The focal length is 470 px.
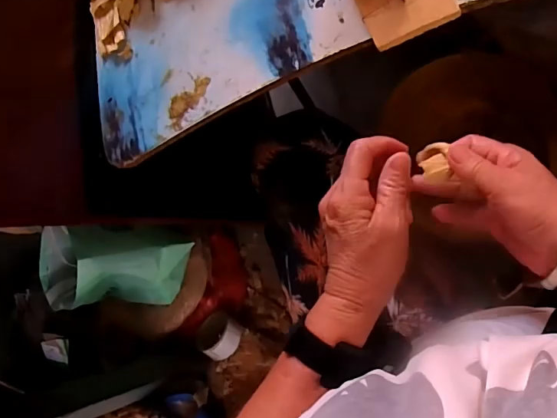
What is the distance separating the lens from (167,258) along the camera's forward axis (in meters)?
0.788

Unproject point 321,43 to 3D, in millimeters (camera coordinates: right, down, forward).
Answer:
(29, -144, 395)

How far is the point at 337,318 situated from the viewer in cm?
32.5

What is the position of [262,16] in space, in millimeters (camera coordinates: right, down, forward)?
(-25, -180, 421)

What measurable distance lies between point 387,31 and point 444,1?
0.052m

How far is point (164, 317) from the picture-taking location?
87.4cm

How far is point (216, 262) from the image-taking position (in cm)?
92.4

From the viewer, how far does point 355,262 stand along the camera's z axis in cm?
32.6

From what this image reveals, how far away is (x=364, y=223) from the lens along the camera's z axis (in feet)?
1.052

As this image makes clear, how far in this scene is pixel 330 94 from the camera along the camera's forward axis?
0.863m

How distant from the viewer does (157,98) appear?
472 millimetres

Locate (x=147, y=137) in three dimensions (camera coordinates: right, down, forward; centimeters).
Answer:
(-13.7, -7.7, 47.4)

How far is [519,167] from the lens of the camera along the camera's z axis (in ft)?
0.978
